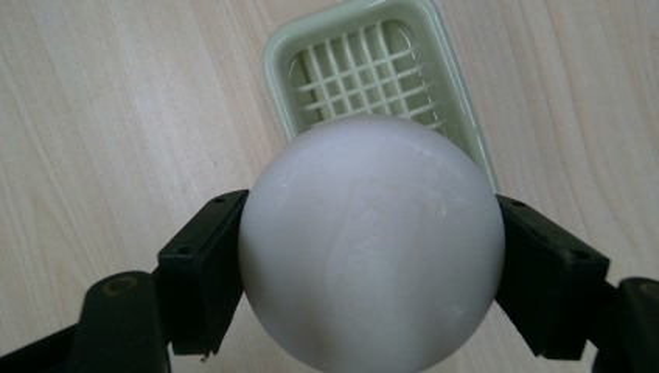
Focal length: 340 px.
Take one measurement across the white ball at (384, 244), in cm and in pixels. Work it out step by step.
Actual span ≈ 6.0 cm
Endpoints: (240, 244), (502, 244)
Span in pixels = 502 − 240 = 262 px
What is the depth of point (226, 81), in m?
0.183
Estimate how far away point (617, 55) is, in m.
0.184
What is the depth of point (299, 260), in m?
0.072
